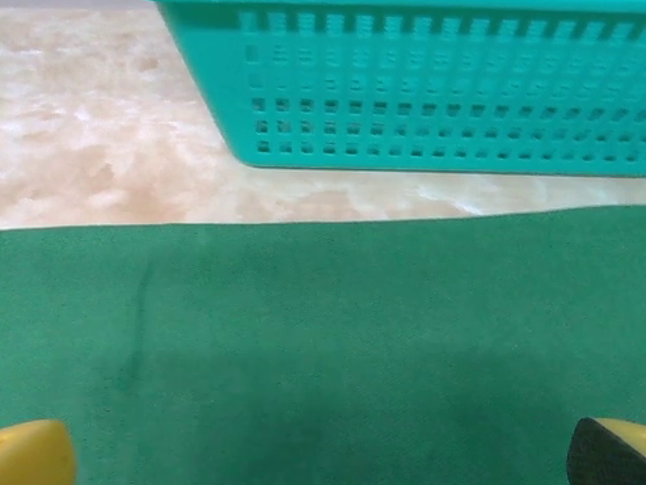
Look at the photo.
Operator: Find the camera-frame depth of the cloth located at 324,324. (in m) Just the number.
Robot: 0.201
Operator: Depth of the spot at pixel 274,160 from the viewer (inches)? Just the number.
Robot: 10.2
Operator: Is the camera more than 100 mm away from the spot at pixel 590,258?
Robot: yes
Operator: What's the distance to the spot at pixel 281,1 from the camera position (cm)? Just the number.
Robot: 17.1
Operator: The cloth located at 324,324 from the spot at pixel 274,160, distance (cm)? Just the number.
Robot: 9.7
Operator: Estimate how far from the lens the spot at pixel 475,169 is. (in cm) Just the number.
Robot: 26.3
